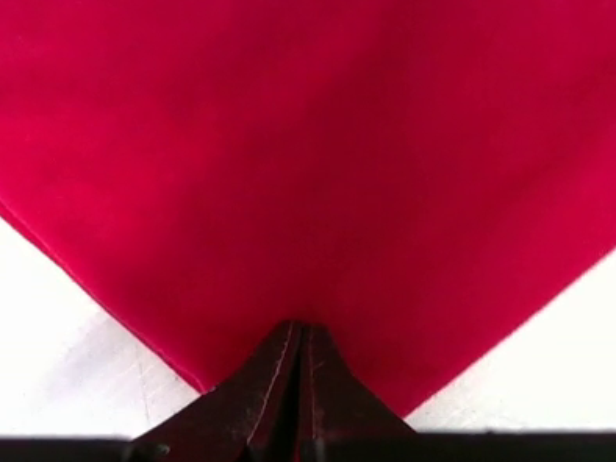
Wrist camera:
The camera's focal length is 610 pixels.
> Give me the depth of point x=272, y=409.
~9.0 centimetres
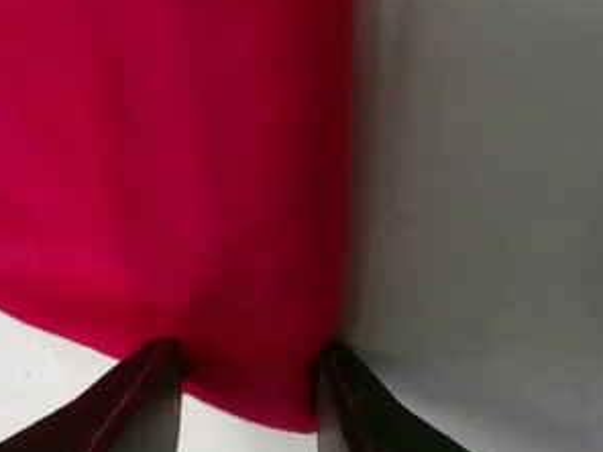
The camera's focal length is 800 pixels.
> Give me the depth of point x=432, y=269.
~12.7 centimetres
